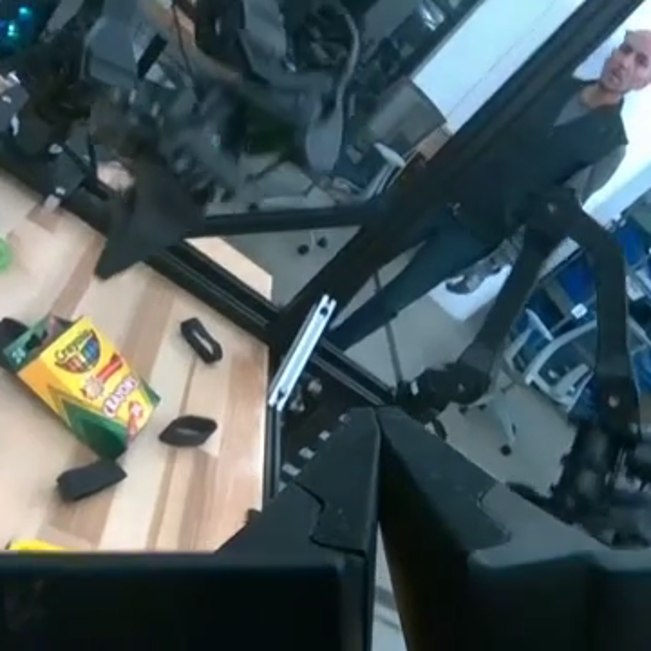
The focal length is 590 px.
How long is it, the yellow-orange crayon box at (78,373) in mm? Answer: 120
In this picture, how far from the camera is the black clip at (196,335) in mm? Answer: 653
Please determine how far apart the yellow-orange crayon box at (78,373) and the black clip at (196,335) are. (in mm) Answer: 208
